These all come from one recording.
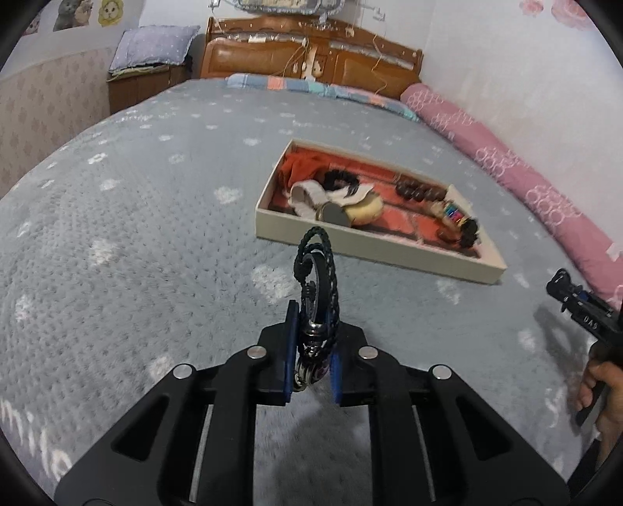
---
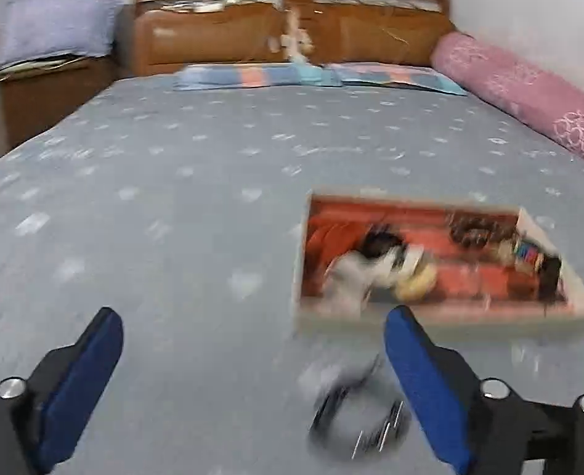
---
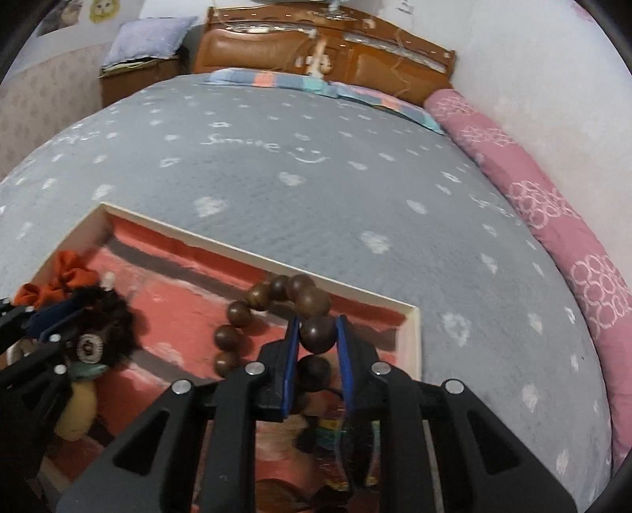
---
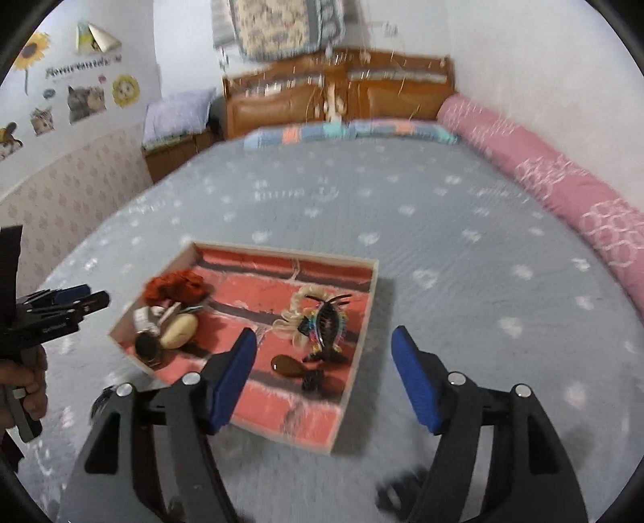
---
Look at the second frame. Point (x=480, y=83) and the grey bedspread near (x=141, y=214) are 59.3 inches apart.
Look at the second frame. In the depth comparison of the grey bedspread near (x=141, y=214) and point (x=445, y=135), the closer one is the grey bedspread near (x=141, y=214).
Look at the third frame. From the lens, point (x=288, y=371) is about 2.9 inches away.
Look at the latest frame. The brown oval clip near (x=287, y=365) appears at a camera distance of 9.3 inches.
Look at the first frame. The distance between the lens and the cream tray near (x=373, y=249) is 9.7 inches.
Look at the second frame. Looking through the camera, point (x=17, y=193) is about 21.8 inches away.
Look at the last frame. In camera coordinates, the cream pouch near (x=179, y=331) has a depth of 9.6 inches.
